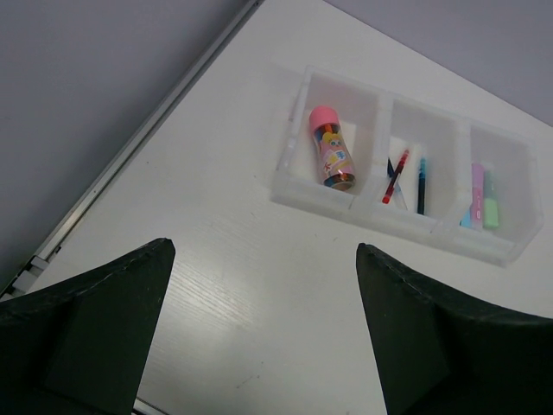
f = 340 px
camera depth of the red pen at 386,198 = 48 centimeters.
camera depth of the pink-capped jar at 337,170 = 45 centimeters.
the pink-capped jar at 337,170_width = 4 centimeters.
